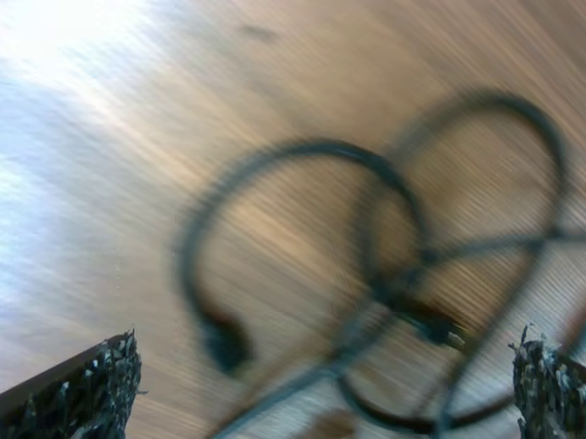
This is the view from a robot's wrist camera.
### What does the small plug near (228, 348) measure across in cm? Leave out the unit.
1.8

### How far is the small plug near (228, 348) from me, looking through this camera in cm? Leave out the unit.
17.6

